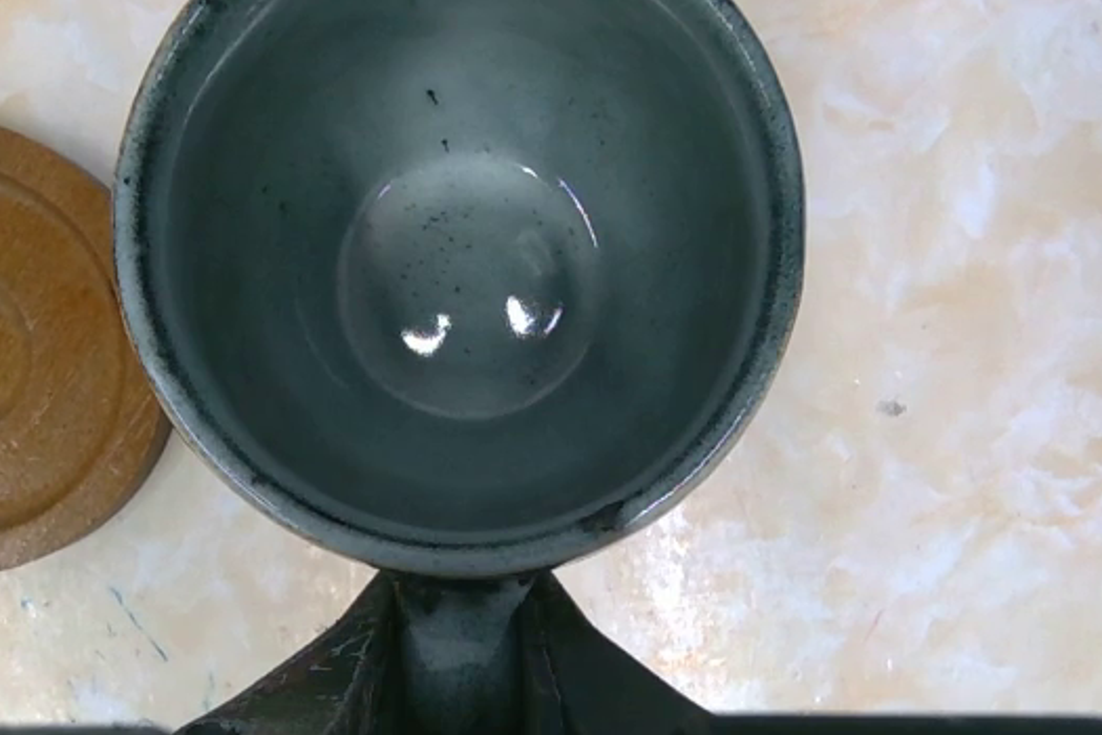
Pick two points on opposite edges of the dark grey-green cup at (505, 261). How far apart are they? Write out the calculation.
Real size ≈ 8.2 cm
Edge pixels: (118, 261), (800, 261)
Size in pixels = 800 - 118 = 682 px
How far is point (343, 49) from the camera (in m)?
0.109
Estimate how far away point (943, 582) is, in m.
0.214
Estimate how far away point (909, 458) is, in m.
0.211
